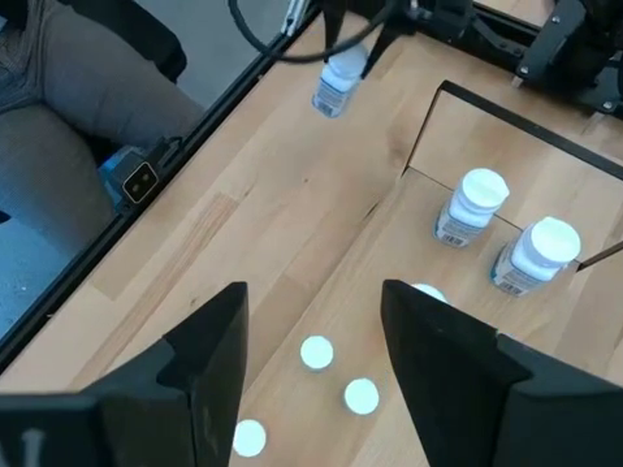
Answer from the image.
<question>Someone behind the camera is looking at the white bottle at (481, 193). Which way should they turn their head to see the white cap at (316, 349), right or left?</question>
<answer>left</answer>
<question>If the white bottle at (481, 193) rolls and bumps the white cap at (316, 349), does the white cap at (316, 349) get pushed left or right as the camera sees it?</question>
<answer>left</answer>
